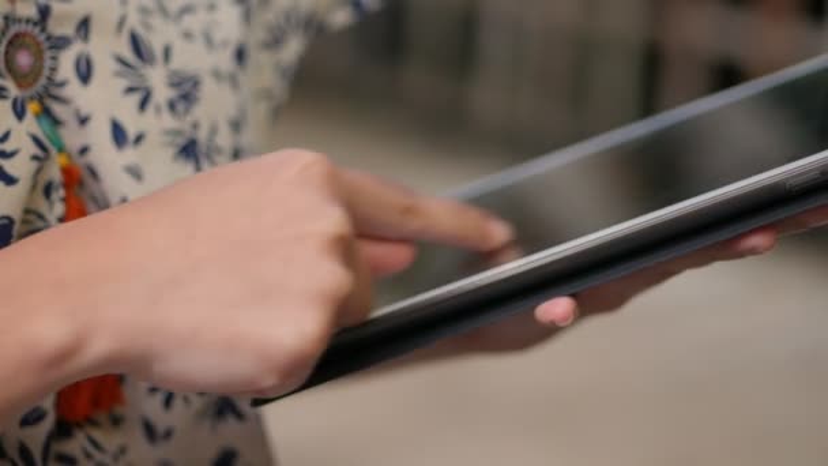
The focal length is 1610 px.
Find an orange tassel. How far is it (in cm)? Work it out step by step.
Location: (101, 386)
Edges: (66, 154), (90, 416)
Apparent size = √((90 - 66)² + (416 - 154)²) = 263 px
Real size ≈ 10.0 cm
Depth = focal length × real size / apparent size = 1610 × 10.0 / 263 = 61.2 cm
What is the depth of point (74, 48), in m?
0.623
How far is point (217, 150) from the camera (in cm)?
68.5
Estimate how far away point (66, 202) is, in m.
0.611
